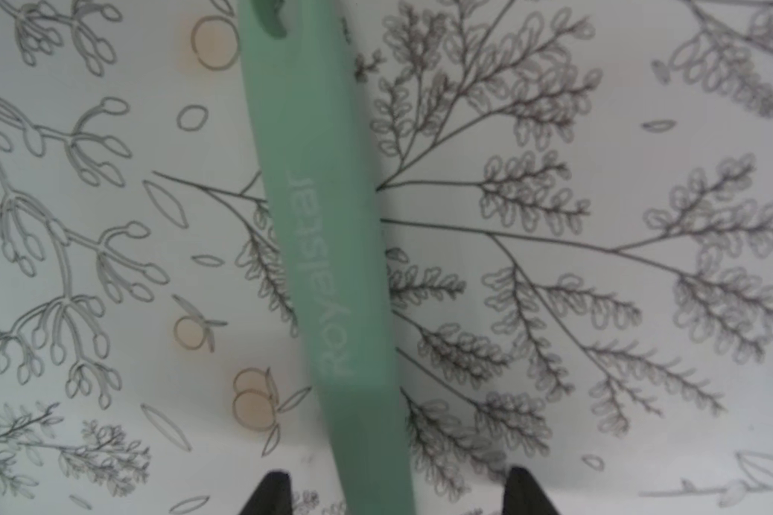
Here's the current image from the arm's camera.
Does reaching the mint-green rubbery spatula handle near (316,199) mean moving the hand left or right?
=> Left
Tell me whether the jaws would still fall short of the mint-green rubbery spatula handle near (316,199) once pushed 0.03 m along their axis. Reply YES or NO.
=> NO
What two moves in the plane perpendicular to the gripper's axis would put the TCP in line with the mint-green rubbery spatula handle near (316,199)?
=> 0.012 m to the left, 0.051 m up
